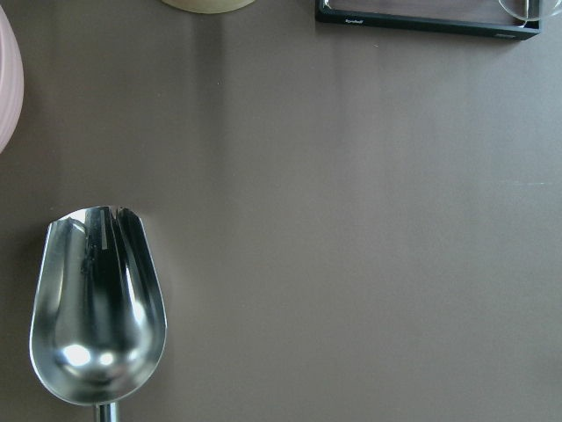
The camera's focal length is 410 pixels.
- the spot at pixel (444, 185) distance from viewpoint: 380 millimeters
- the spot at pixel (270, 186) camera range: 358 millimeters
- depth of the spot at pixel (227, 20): 353 millimeters
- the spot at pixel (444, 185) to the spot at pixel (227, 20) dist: 246 millimeters
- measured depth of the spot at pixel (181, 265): 347 millimeters
